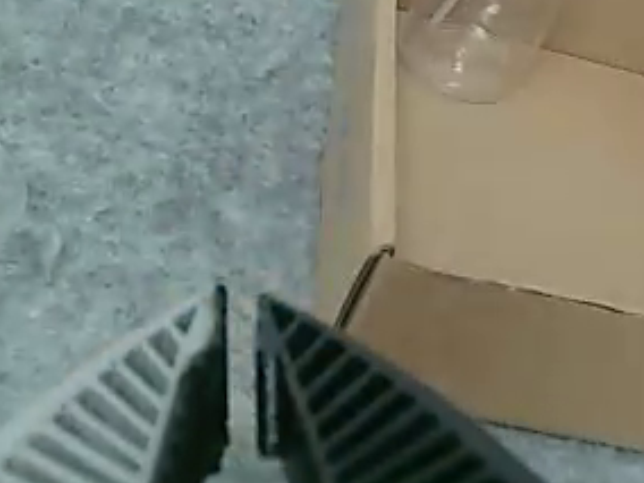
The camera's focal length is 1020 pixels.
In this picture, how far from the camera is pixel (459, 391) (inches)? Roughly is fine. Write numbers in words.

nine inches

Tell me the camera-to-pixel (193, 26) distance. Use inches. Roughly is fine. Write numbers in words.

twelve inches

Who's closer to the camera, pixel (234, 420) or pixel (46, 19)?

pixel (234, 420)

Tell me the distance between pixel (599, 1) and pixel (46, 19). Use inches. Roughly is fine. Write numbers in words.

seven inches

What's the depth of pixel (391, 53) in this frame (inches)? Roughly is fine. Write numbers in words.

ten inches

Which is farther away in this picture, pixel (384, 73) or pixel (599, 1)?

pixel (599, 1)

